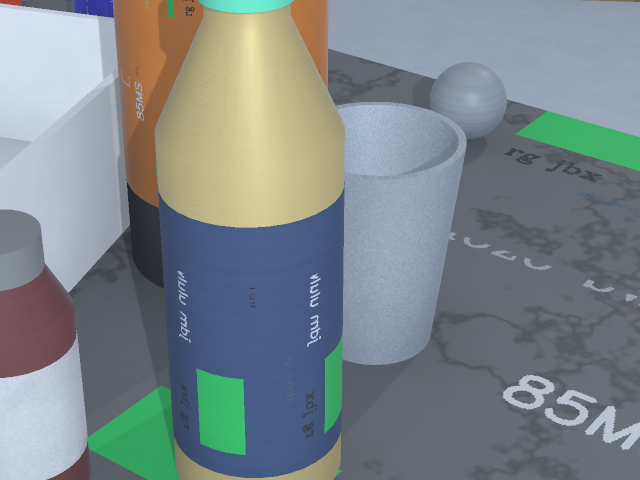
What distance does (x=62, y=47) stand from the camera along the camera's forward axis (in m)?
0.683

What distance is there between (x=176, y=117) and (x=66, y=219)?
178 millimetres

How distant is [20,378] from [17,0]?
0.435 meters

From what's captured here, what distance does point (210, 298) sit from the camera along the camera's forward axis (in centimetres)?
43.6

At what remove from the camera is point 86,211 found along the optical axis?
1.972ft

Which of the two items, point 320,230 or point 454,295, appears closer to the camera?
point 320,230

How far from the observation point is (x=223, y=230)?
42.1cm

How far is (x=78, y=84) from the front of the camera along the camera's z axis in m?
0.691

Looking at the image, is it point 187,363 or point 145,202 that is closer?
point 187,363

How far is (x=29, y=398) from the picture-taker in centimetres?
44.9

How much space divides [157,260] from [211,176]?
18.8cm

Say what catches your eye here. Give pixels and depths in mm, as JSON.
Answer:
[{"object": "cup", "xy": [395, 225], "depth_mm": 511}]

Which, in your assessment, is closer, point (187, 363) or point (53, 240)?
point (187, 363)

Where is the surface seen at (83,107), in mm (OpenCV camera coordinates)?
(-99, -56, 582)

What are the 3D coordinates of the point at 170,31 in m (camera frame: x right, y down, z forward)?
(-0.057, -0.080, 0.534)

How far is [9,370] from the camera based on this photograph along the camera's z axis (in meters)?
0.442

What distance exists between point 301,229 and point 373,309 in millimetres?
116

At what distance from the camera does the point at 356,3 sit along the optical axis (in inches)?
120.11
